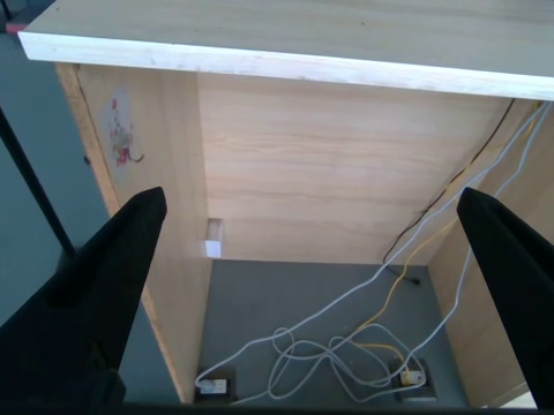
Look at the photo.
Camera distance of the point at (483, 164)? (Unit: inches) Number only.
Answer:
38.0
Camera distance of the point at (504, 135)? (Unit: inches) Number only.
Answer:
35.3
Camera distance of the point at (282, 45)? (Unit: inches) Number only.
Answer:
8.5
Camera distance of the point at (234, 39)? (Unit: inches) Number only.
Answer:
8.7
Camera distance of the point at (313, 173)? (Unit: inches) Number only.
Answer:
39.6
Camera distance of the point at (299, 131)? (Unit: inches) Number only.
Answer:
35.7
